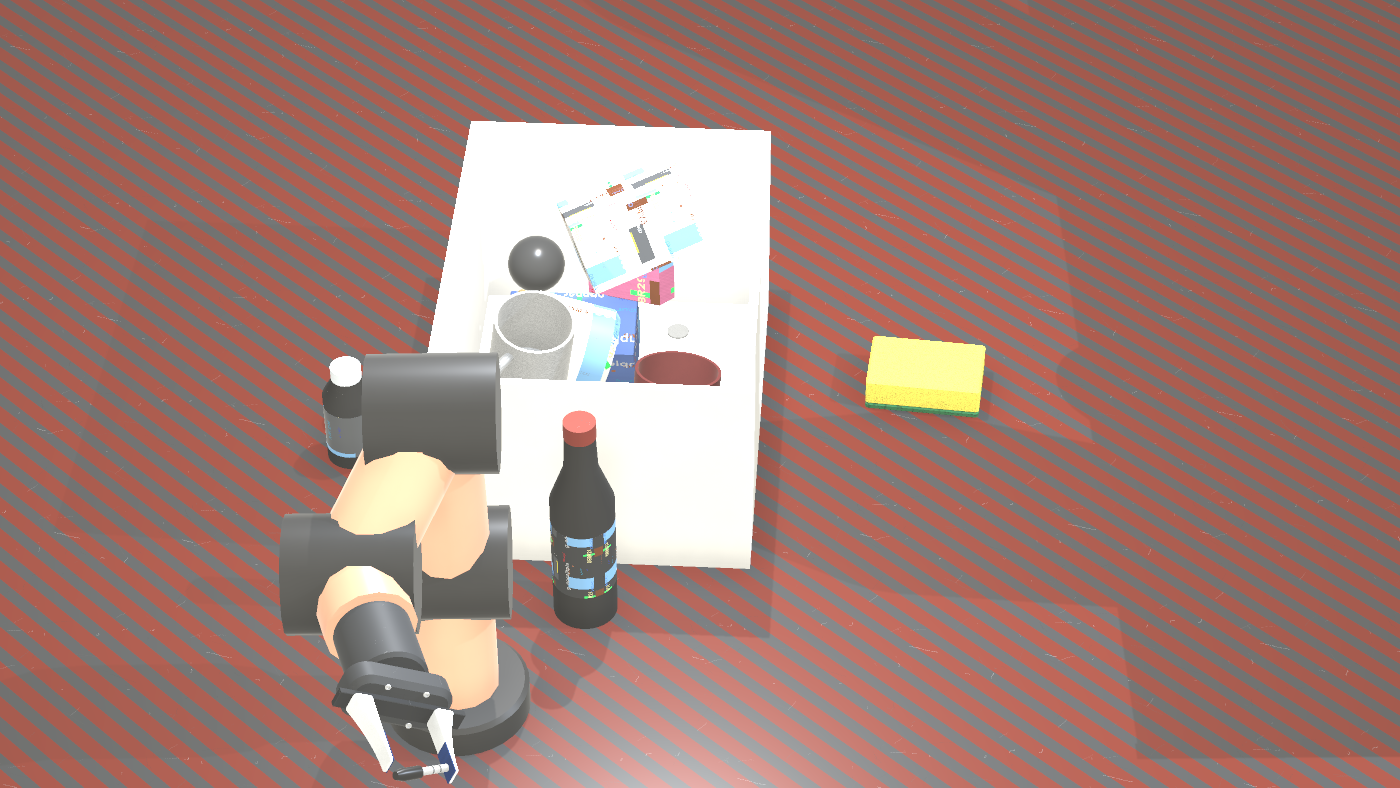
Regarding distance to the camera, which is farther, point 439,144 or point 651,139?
point 439,144

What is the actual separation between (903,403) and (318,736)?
2.305 feet

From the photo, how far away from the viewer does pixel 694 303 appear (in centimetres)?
343.2

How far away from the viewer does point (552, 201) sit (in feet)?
11.017

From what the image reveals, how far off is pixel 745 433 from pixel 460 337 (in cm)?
34.3

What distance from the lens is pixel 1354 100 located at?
3704 millimetres

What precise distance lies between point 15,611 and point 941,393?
92.4cm

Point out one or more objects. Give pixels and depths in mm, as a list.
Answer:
- sponge (925,376): 3295 mm
- plug (418,772): 2517 mm

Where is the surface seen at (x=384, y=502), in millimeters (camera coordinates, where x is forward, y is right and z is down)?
(2671, -255, 88)

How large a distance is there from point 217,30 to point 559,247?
2.344 feet

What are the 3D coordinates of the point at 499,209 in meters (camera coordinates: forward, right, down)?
(3.369, -0.204, -0.188)

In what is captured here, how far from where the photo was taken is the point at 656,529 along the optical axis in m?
3.111

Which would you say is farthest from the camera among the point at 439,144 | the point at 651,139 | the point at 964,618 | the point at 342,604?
the point at 439,144

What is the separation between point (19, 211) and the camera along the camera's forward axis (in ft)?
11.672

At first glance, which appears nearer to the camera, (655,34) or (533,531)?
(533,531)

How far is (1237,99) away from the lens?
3706 millimetres

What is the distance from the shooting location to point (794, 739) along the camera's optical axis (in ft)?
9.748

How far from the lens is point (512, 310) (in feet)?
10.250
